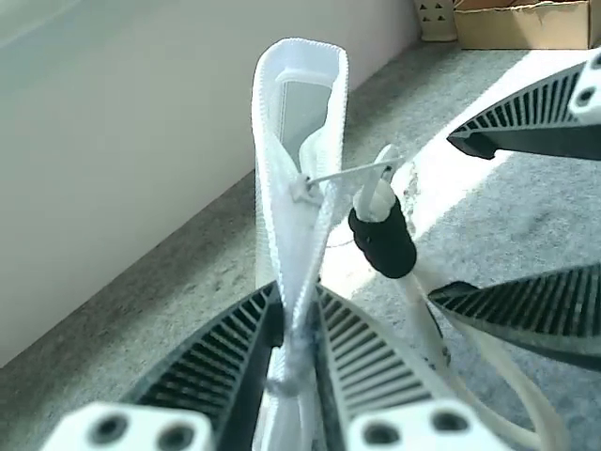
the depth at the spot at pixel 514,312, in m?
Approximately 0.115m.
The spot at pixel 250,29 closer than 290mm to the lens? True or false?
False.
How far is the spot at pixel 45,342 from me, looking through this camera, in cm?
Approximately 42.2cm.
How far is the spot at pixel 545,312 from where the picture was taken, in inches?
Approximately 4.2in.
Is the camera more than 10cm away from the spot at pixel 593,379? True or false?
True.
